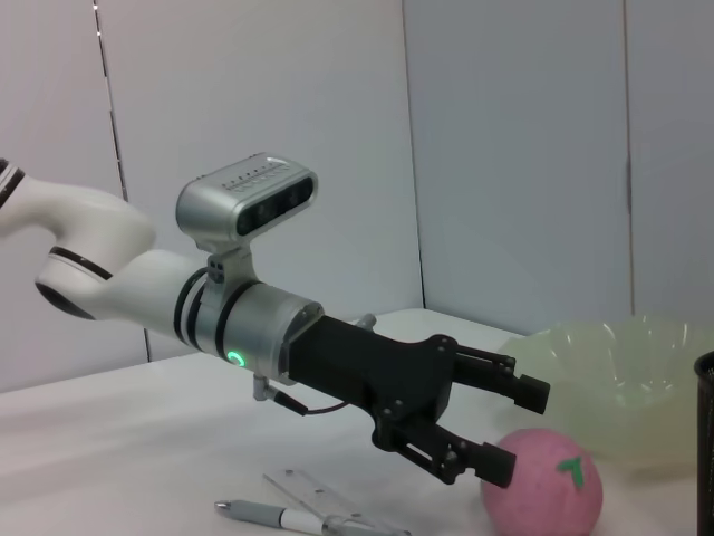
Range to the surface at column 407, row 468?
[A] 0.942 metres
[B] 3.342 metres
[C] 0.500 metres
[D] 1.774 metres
[C]
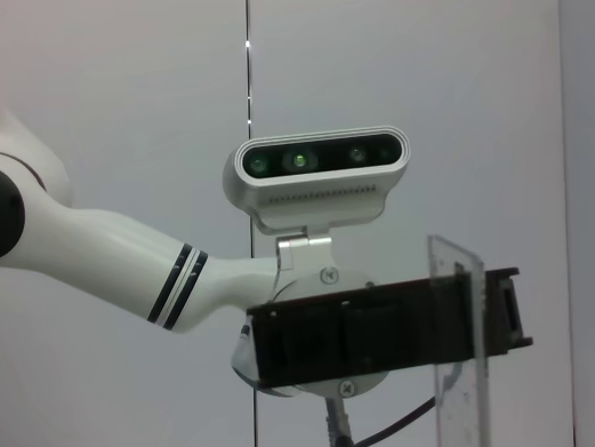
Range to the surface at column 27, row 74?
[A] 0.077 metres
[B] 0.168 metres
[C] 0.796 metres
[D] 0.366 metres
[C]
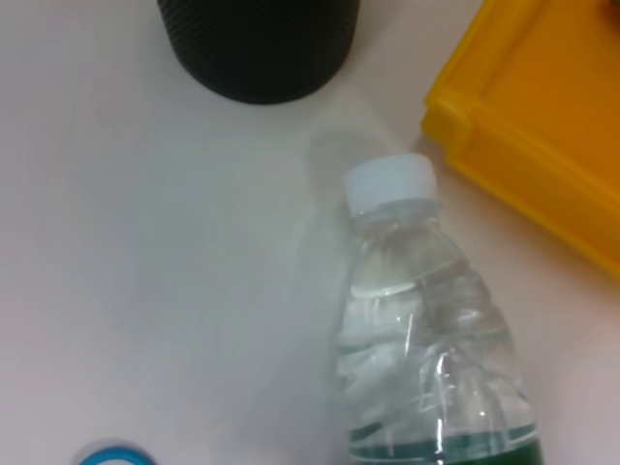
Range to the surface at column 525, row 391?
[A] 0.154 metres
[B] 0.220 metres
[B]
